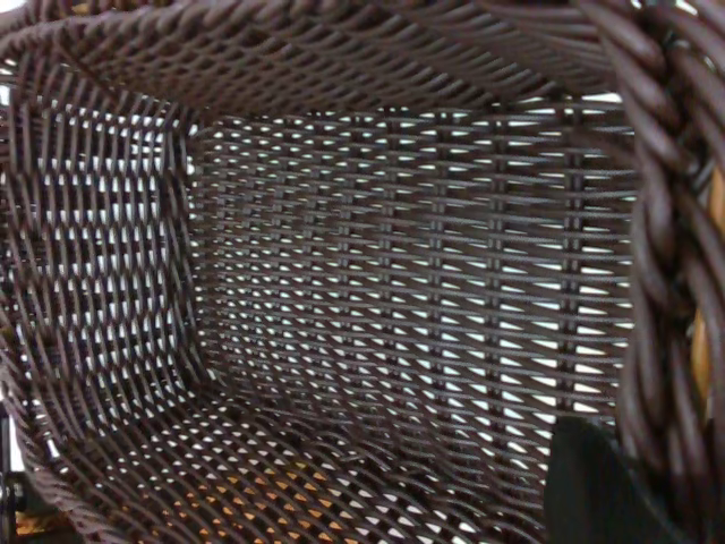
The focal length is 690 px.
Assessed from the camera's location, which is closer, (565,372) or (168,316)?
(565,372)

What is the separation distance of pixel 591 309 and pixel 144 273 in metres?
0.227

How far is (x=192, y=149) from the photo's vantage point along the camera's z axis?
368 mm

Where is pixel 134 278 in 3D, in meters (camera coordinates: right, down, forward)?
(-0.116, 0.000, 0.361)

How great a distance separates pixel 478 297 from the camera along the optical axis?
0.919 ft

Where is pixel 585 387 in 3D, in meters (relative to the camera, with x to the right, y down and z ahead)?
(0.083, 0.040, 0.252)

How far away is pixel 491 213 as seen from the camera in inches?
10.82

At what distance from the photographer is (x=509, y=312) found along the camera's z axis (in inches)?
10.72

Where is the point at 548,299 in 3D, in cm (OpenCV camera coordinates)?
(7.3, 0.8, 26.3)

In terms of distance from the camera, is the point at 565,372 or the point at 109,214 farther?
the point at 109,214

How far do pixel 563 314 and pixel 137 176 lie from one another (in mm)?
228

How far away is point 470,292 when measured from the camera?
28.3cm

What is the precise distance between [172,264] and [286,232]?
0.241 feet

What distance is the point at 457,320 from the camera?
0.938 ft

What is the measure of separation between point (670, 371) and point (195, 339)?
0.291 m

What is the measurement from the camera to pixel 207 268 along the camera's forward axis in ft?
1.210

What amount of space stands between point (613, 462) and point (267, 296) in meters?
0.249

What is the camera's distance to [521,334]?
0.269m

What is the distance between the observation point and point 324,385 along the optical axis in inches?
12.72

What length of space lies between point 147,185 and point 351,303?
13.3 centimetres
